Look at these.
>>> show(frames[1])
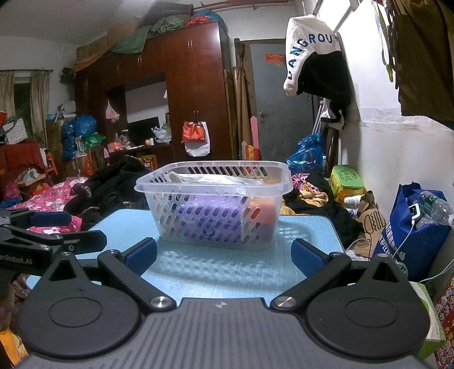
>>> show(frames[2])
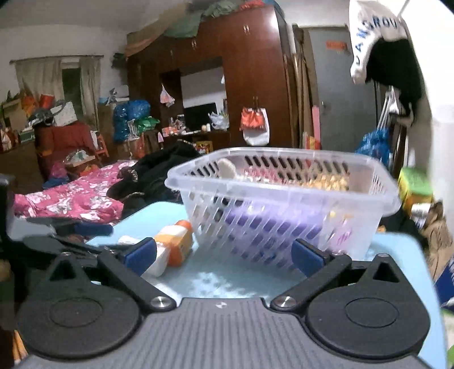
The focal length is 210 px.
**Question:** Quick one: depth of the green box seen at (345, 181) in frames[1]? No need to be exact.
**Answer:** About 1.1 metres from the camera.

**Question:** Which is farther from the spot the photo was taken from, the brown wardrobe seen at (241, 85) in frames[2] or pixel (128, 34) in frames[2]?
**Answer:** It's pixel (128, 34) in frames[2].

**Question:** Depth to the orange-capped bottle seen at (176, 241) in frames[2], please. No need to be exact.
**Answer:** About 0.3 metres from the camera.

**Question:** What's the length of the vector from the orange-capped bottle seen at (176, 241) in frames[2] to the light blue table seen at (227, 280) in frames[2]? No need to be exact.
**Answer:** Somewhere around 0.1 metres.

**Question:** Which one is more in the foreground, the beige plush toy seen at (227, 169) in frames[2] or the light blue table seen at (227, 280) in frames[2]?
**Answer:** That would be the light blue table.

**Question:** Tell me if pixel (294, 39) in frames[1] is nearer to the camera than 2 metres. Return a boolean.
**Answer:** True

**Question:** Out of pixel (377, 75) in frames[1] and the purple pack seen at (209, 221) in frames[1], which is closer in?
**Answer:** The purple pack seen at (209, 221) in frames[1], I think.

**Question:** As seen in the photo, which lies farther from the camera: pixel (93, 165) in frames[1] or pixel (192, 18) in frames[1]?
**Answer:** Pixel (93, 165) in frames[1] is deeper.

